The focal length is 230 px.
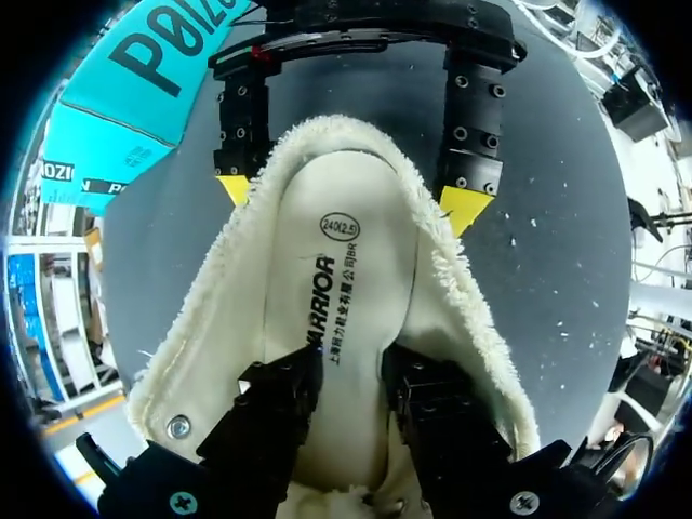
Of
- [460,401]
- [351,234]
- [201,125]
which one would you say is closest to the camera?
[460,401]

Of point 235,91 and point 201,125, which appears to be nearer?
point 235,91

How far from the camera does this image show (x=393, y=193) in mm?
90

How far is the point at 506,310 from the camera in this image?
102 mm

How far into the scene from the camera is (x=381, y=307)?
0.096 m

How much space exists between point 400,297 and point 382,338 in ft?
0.066

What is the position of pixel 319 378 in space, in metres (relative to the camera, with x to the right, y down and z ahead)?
(-0.015, 0.051, 0.093)

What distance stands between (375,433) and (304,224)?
104mm

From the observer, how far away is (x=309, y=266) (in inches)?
3.93

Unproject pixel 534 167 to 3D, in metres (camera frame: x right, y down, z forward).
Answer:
(0.109, -0.059, 0.095)

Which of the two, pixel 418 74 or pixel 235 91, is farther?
pixel 418 74

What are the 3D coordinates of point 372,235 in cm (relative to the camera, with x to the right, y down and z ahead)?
(0.8, -1.3, 9.5)

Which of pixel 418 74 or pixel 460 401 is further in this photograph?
pixel 418 74

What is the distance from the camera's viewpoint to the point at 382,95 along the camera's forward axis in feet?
0.362

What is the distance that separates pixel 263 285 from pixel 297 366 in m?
0.040

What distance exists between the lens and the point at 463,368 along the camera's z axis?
0.070 m

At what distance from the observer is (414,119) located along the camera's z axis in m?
0.108

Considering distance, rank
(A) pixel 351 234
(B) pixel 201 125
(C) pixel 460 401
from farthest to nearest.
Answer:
1. (B) pixel 201 125
2. (A) pixel 351 234
3. (C) pixel 460 401

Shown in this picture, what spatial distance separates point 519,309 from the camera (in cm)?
10.0

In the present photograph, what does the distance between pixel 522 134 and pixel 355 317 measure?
0.148 m

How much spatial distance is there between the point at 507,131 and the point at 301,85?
139mm

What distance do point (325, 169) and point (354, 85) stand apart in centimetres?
7.6

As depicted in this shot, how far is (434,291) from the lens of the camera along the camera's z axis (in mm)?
82
